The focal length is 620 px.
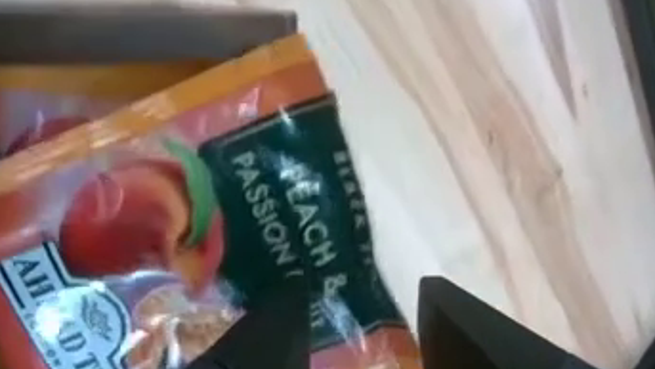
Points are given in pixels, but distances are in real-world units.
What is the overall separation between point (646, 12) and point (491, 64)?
0.089 metres

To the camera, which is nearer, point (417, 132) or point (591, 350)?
point (417, 132)

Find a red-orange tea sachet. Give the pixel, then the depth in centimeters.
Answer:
[142, 264], 10.4 centimeters

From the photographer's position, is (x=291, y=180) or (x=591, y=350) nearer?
(x=291, y=180)

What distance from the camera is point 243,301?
10.9 centimetres

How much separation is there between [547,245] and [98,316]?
9.10 inches

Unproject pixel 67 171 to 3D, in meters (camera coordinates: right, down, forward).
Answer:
(-0.042, -0.002, 0.099)

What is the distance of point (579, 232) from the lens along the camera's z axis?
302 millimetres

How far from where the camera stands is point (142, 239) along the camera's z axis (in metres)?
0.103

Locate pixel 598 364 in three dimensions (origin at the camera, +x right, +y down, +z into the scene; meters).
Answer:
(0.152, 0.101, 0.352)

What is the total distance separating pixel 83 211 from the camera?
0.101m

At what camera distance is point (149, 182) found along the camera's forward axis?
0.101 metres

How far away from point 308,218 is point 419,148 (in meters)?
0.122

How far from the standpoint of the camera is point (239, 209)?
10.5cm

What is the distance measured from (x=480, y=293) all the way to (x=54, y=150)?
0.210 metres

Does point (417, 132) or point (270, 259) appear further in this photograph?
point (417, 132)

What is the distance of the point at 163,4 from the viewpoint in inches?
6.20

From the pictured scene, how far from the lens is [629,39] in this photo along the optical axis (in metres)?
0.282
